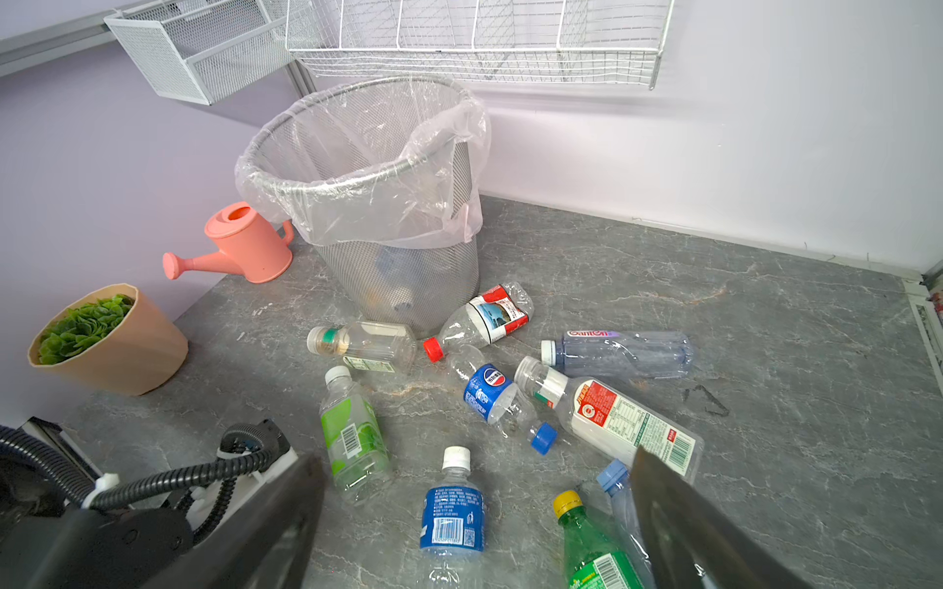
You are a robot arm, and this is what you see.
Distance from the fingertips to the blue-labelled bottle at (452,514): 27.7 cm.
The arm brings its fingertips to the green bottle at (592,551) by translating the gripper 10.7 cm to the right, 24.9 cm down and 10.2 cm forward.
